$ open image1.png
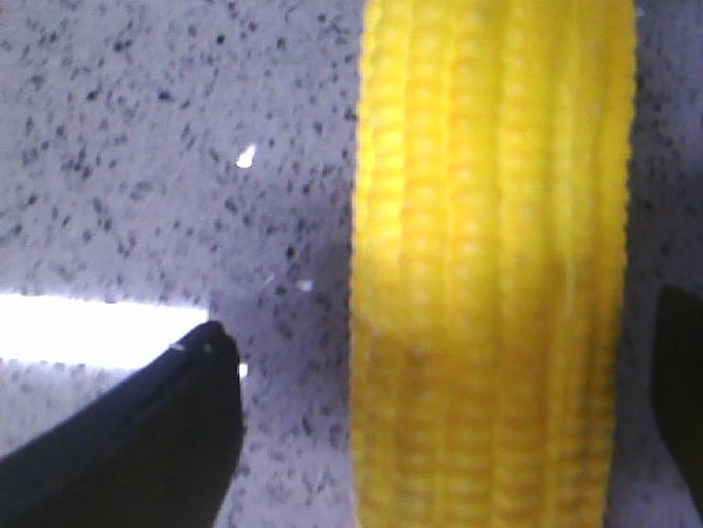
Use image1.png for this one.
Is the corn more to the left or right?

right

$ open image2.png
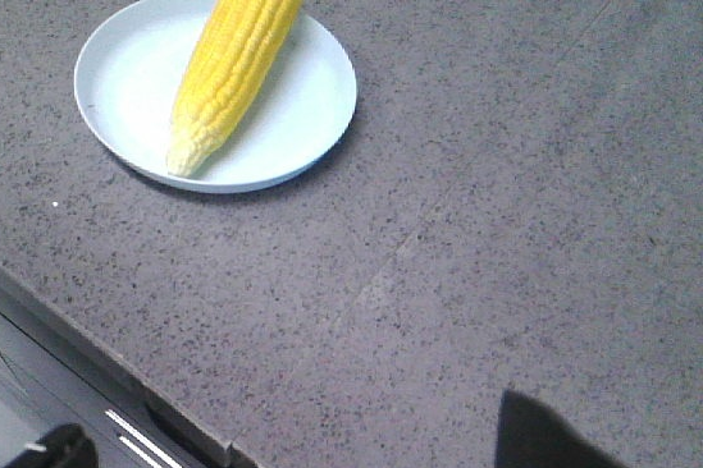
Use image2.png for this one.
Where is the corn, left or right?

left

